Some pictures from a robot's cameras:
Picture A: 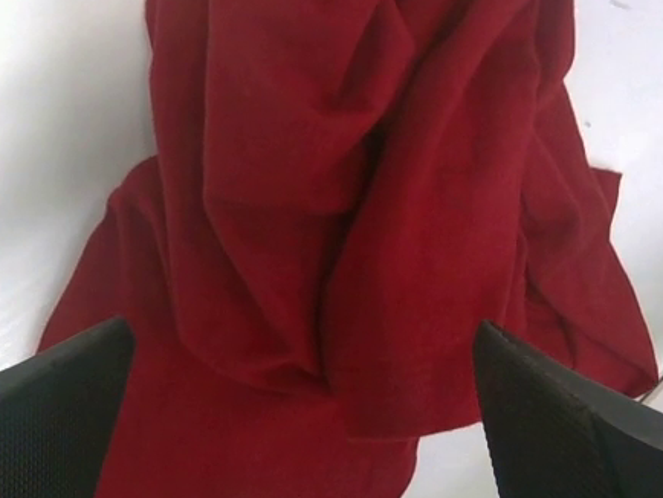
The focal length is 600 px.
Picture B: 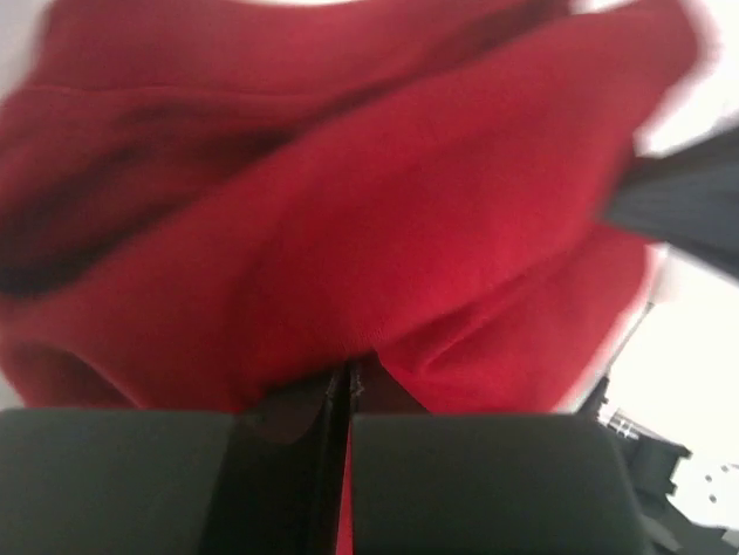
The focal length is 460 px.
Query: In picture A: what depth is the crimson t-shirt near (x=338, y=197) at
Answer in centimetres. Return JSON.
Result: {"value_cm": 21.3}
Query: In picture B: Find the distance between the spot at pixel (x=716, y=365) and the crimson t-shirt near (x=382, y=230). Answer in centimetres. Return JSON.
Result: {"value_cm": 85.4}
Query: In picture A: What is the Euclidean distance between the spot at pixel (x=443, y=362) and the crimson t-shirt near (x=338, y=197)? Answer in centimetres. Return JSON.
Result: {"value_cm": 6.9}
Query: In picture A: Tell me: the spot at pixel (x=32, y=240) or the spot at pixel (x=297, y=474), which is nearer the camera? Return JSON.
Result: {"value": "spot at pixel (x=32, y=240)"}
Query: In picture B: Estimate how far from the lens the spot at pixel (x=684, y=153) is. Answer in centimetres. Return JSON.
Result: {"value_cm": 15.1}
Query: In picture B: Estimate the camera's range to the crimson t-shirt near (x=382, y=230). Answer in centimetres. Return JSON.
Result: {"value_cm": 12.0}
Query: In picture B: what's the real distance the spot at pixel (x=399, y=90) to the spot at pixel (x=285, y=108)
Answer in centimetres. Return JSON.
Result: {"value_cm": 3.5}
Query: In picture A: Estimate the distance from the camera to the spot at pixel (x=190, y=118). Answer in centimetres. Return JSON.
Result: {"value_cm": 20.4}
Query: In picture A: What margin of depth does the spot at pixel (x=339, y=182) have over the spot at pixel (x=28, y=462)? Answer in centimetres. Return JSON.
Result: {"value_cm": 11.4}
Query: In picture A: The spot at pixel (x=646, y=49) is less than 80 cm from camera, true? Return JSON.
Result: {"value": true}
